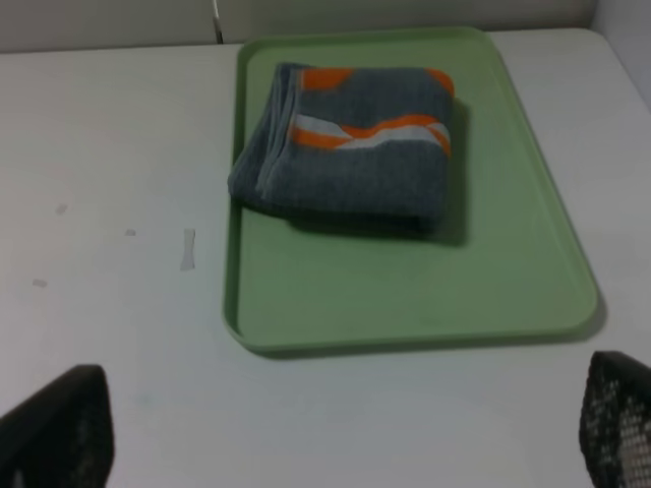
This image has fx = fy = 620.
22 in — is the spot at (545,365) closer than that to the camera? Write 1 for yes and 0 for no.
1
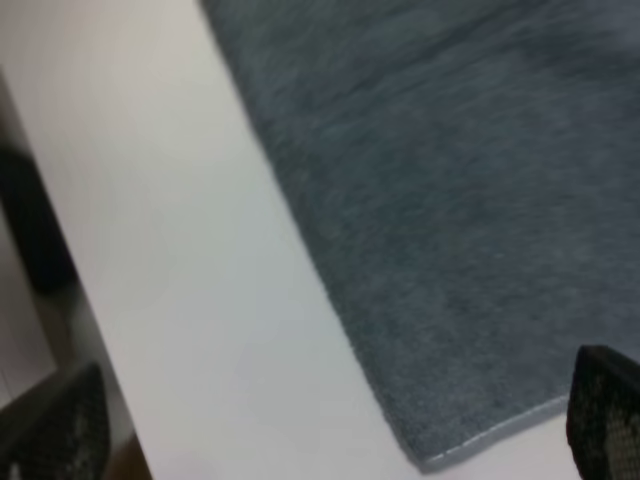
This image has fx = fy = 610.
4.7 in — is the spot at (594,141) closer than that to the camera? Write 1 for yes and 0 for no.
0
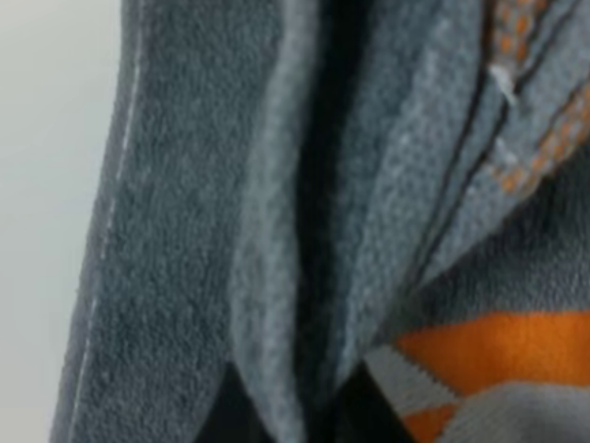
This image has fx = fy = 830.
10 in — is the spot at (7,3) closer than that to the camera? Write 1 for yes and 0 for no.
1
